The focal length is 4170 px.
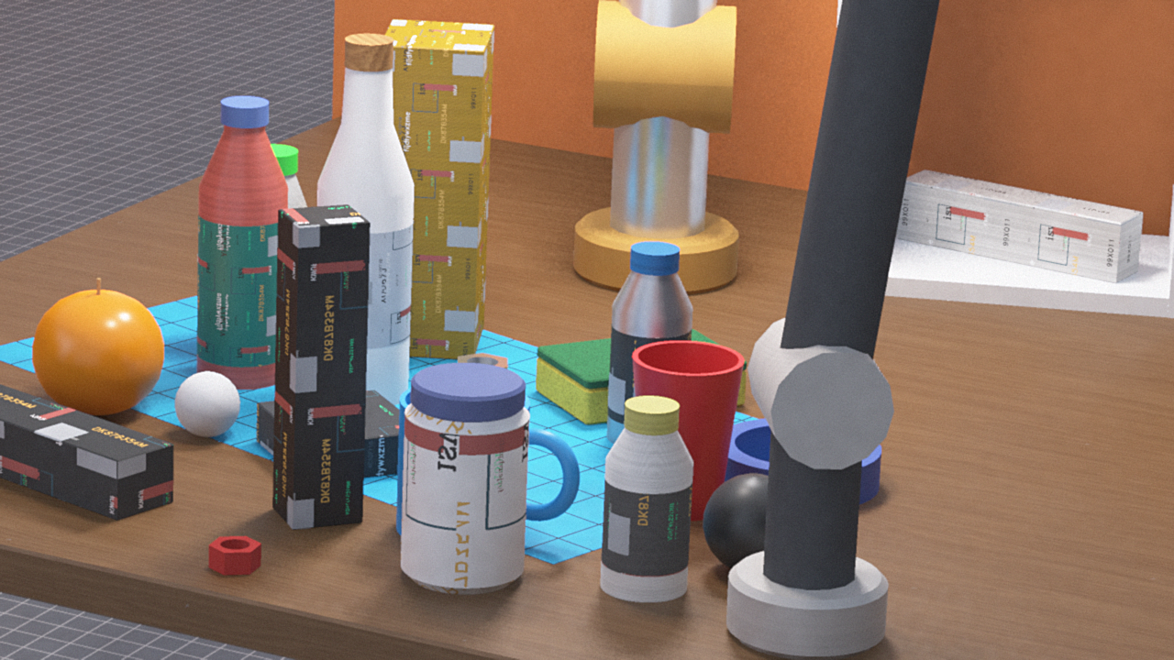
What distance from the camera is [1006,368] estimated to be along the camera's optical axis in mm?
2750

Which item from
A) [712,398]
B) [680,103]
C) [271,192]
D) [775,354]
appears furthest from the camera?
[680,103]

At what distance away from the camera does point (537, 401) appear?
2645 mm

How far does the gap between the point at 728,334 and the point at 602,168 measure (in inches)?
16.44

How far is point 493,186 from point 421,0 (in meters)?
0.207

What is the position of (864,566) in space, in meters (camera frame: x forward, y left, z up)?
(2.286, -0.152, -0.130)

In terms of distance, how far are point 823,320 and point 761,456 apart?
35.2 cm

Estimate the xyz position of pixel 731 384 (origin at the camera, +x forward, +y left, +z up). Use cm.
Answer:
(242.2, -8.4, -3.2)

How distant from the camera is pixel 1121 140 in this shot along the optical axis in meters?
3.026

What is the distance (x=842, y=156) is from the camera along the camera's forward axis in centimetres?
218.1

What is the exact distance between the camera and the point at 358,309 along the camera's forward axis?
2.379 metres

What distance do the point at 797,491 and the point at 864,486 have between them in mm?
254

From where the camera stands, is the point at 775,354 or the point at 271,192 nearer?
the point at 775,354

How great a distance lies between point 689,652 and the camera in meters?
2.250

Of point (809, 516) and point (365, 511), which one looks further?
point (365, 511)

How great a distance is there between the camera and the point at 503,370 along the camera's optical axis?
7.637 feet

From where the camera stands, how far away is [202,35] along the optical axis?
6.269 m
